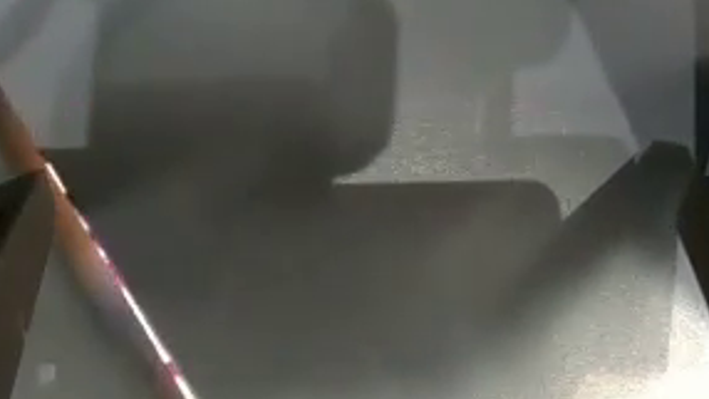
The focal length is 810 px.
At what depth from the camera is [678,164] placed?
0.142 metres

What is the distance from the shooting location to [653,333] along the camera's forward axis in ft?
0.473

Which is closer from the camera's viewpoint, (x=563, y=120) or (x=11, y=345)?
(x=11, y=345)

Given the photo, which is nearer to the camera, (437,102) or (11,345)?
(11,345)

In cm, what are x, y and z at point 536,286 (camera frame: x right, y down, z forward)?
(3.0, 1.5, 14.0)

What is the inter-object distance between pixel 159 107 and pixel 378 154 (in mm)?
36

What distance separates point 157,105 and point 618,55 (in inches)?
2.98

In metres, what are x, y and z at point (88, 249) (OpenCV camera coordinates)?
(-0.043, 0.008, 0.130)

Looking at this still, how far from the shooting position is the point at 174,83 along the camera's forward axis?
5.14 inches

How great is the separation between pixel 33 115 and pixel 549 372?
0.312ft

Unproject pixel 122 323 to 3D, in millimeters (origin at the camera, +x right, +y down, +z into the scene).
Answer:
(-38, 20, 132)

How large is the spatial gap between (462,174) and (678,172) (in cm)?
3.7

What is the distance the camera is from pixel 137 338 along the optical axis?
0.434ft

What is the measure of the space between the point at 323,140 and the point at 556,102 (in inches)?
1.53

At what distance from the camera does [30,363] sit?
13.0cm

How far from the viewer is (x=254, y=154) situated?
13.3 centimetres

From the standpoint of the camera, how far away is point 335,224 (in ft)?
0.444

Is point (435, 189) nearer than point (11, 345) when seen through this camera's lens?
No

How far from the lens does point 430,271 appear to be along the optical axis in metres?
0.138

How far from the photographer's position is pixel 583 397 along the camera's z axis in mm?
143

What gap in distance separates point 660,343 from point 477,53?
0.194ft
